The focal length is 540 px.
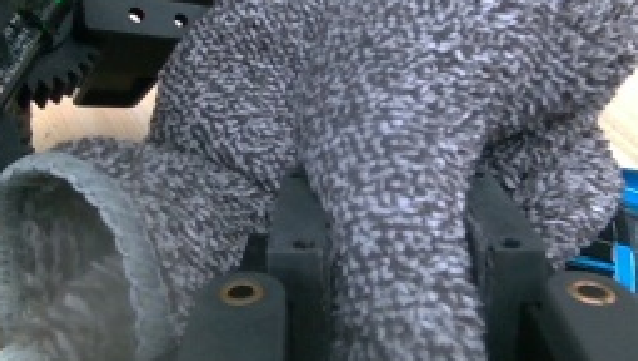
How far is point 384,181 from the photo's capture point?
75mm

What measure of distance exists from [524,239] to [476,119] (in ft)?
0.065

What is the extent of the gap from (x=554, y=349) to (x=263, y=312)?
3.5 centimetres

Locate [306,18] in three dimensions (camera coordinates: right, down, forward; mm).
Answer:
(-2, -31, 104)

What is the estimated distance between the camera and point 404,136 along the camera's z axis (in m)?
0.077

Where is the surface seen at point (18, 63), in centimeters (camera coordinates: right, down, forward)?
(-5.6, -2.2, 10.2)

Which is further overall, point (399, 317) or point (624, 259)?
point (624, 259)

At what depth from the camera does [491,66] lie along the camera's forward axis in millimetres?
84

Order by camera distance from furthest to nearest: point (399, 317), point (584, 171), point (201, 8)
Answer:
point (201, 8) > point (584, 171) > point (399, 317)

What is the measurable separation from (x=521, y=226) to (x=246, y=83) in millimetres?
54

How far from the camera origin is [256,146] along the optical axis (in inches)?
3.91

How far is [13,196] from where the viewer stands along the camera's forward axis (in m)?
0.081

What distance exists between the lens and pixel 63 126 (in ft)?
0.614

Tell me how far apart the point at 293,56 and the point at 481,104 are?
3.7cm

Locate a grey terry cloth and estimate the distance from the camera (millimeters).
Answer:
(406,61), 83 millimeters

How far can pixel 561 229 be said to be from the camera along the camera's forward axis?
9.0 centimetres

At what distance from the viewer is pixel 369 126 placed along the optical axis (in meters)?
0.080

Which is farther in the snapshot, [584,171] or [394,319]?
[584,171]
